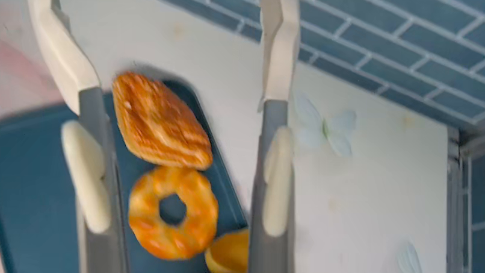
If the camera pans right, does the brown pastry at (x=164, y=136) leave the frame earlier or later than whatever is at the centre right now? Earlier
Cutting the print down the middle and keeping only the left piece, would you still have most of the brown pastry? Yes
